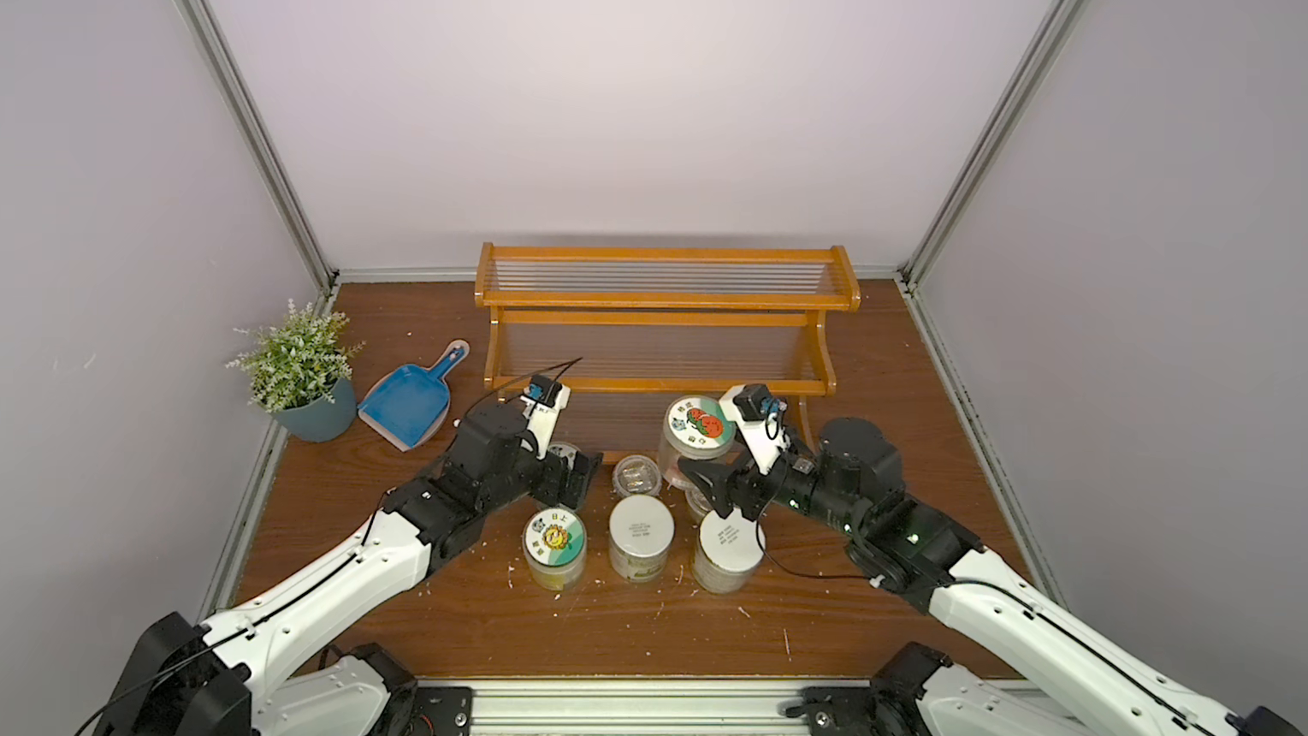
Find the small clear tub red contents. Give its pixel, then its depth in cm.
(635, 474), 89.3 cm
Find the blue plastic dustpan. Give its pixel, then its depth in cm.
(407, 404), 104.8 cm
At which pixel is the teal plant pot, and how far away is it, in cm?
(325, 418), 91.5 cm
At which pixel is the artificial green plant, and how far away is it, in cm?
(297, 359), 89.0 cm
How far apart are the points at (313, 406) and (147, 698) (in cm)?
52.2
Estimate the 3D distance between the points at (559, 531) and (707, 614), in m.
0.231
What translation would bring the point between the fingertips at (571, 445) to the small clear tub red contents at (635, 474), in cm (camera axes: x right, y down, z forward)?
9.1, 5.5, 6.8
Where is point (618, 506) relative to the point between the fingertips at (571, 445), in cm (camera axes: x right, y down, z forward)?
6.4, 8.1, 0.1
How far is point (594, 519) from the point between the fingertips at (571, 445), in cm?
10.4
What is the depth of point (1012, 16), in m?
1.089
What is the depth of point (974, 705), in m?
0.590
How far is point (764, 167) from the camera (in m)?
1.065
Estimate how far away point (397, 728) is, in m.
0.670
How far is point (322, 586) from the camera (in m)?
0.493
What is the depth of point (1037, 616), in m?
0.484
